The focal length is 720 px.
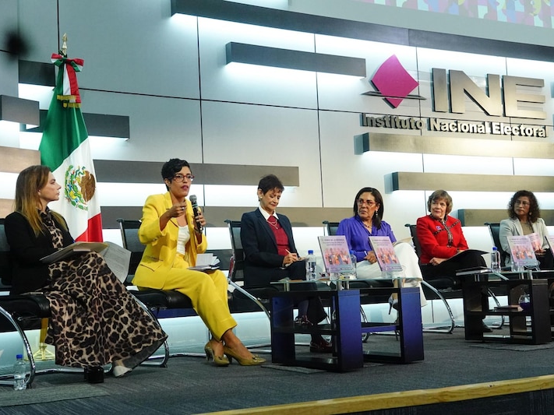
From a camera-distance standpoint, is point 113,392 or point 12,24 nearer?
point 113,392

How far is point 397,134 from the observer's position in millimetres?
6782

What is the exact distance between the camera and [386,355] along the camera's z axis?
3.95 m

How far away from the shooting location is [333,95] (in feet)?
21.6

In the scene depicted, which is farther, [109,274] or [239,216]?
[239,216]

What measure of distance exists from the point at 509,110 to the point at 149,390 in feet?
17.9

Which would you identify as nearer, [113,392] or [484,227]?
[113,392]

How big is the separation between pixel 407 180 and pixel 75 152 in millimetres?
3161

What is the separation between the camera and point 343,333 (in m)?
3.58

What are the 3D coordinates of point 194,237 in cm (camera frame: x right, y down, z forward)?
(-51, 19, 444)

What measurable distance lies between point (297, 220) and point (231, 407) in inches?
144

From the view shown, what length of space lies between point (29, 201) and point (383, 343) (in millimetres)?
2620

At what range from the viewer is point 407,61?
703 centimetres

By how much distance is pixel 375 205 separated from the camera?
5091 mm

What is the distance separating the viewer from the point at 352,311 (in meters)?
3.63

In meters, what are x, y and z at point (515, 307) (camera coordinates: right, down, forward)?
(1.53, 0.64, 4.61)

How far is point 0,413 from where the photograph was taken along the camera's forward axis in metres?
2.63

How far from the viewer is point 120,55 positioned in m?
5.67

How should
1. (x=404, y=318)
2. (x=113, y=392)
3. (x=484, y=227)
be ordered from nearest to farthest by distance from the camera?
(x=113, y=392), (x=404, y=318), (x=484, y=227)

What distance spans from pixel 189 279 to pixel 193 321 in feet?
5.72

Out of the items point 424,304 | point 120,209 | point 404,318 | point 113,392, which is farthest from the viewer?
point 120,209

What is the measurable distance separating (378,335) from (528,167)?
283 centimetres

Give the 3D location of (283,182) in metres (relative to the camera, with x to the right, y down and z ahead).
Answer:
(0.05, -0.21, 6.14)
